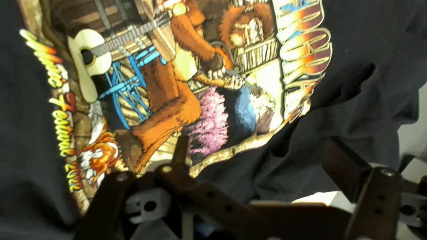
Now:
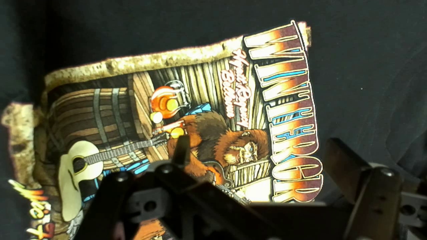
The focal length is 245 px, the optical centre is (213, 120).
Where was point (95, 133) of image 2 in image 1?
[97, 19]
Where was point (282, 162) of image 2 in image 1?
[289, 40]
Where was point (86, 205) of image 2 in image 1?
[102, 102]
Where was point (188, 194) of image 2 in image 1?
on the gripper
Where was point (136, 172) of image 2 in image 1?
[145, 61]
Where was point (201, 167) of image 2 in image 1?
[209, 49]
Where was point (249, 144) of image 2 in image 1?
[253, 20]
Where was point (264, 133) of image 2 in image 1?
[267, 7]
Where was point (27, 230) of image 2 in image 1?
[49, 100]
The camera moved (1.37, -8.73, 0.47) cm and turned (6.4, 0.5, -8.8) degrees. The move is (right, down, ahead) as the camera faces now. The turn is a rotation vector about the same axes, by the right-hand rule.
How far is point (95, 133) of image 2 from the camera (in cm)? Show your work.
In image 1: (97, 19)
Lens distortion: small
Corrected for the turn = (97, 19) rotated by (-6.4, -0.5, 8.8) degrees = (113, 34)
Shift in y = 34 - 133 = -99 px
Pixels from centre = 34 - 120 = -86 px
Depth = (focal length · move down - pixels from centre · move ahead) / shift = (245 · (-8.73) - (-86) · 0.47) / (-99) = (-2138.85 - (-40.42)) / (-99) = -2098.43 / (-99) = 21.2 cm
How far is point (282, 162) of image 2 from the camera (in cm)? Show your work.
In image 1: (289, 40)
Lens distortion: small
Corrected for the turn = (289, 40) rotated by (-6.4, -0.5, 8.8) degrees = (294, 81)
Shift in y = 81 - 162 = -81 px
Pixels from centre = 81 - 120 = -39 px
Depth = (focal length · move down - pixels from centre · move ahead) / shift = (245 · (-8.73) - (-39) · 0.47) / (-81) = (-2138.85 - (-18.33)) / (-81) = -2120.52 / (-81) = 26.2 cm
